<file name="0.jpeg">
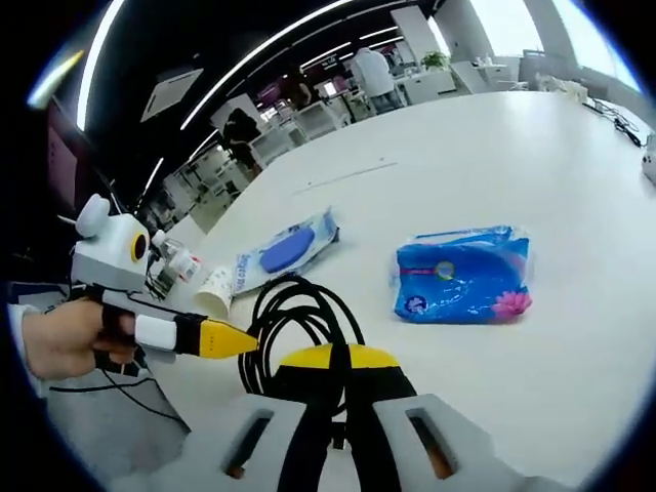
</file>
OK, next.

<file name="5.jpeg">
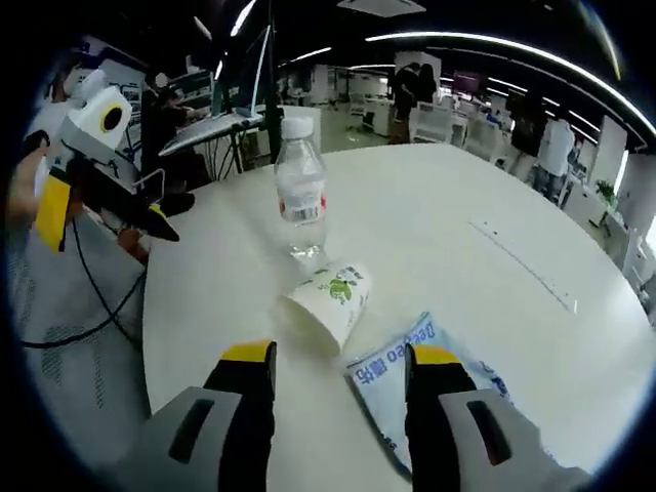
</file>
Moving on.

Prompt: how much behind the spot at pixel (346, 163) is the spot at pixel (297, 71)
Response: 11.1 feet

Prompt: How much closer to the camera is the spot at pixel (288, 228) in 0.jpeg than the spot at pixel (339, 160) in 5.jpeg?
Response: 0.5 feet

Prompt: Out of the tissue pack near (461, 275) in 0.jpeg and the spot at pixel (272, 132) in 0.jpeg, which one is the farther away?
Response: the spot at pixel (272, 132) in 0.jpeg

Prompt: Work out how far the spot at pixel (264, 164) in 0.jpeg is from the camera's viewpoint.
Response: 8.8 feet

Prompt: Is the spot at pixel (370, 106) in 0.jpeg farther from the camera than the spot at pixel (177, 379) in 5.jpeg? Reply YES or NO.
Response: YES

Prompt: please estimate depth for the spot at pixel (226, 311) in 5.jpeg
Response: 0.7 feet

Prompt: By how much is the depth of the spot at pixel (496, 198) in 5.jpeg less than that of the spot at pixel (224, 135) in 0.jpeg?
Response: 7.7 feet

